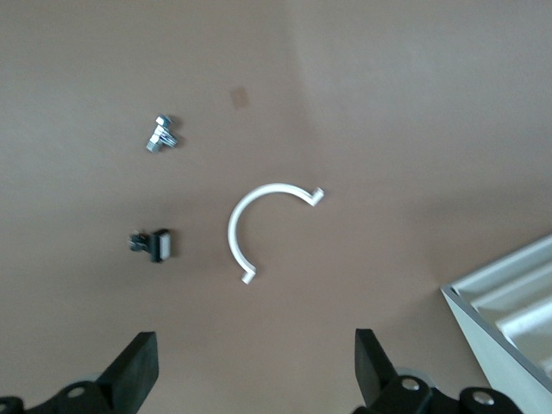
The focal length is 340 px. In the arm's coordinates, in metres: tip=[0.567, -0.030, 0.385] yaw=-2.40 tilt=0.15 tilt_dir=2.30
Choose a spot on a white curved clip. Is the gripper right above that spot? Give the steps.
White curved clip: at (277, 187)
Going straight down, the gripper lands at: (272, 193)
Offset right in the image ≈ 0.007 m
Offset up in the image ≈ 0.008 m
Image right, in the arm's axes = (cos(yaw), sin(yaw)) = (cos(-2.40), sin(-2.40)) = (-0.737, -0.675)
Image up, in the arm's axes = (-sin(yaw), cos(yaw)) = (0.675, -0.737)
Move = offset right · image right + offset up · image up = 0.007 · (-0.737, -0.675) + 0.008 · (0.675, -0.737) = (0.000, -0.011) m
Goal = tip + move = (0.567, -0.030) + (0.000, -0.011) = (0.567, -0.041) m
Distance to move = √(0.000² + (-0.011)²) = 0.011 m
Lined up (within 0.02 m)? 0.011 < 0.02, so yes
